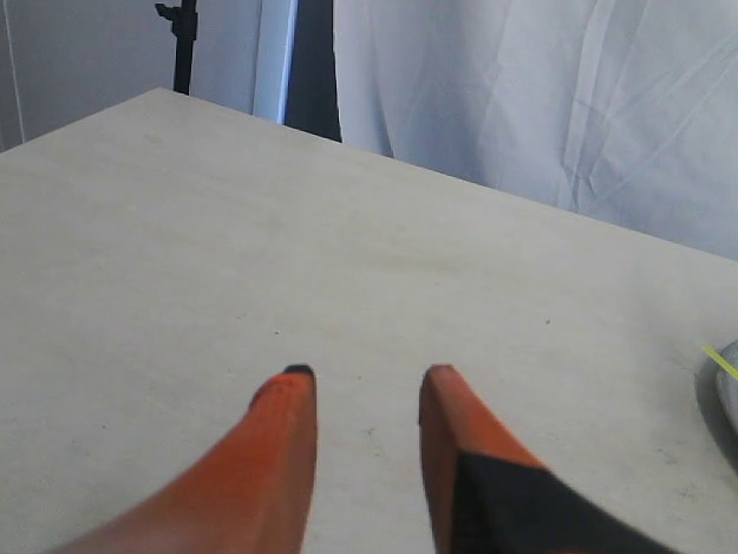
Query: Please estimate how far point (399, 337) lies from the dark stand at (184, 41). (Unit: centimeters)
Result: Somewhere around 50.6 cm.
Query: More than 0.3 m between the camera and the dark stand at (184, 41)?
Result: Yes.
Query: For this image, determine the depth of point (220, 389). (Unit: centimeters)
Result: Roughly 34.3 cm.
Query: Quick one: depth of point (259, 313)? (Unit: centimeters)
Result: That's 40.0 cm.
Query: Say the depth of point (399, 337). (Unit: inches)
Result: Its depth is about 16.0 in.
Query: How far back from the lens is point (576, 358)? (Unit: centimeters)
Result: It's 42.3 cm away.
